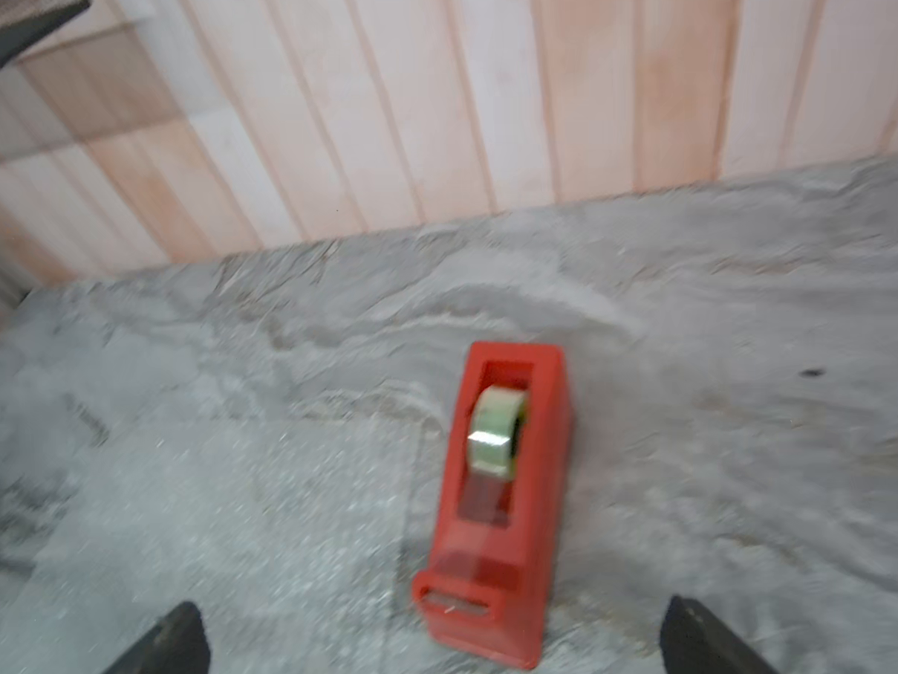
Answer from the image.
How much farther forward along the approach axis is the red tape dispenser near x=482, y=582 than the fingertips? 0.108 m.
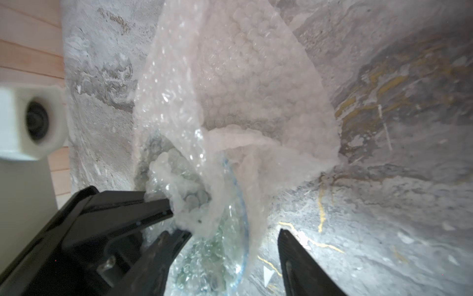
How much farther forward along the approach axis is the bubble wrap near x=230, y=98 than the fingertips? 0.101 m.
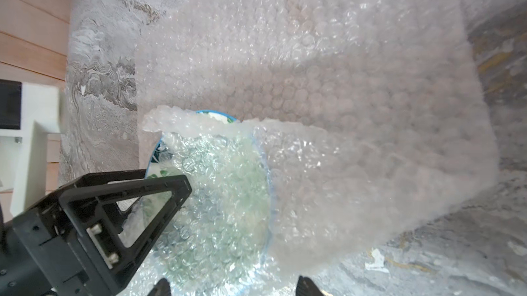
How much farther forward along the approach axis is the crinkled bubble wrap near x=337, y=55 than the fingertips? 0.112 m.
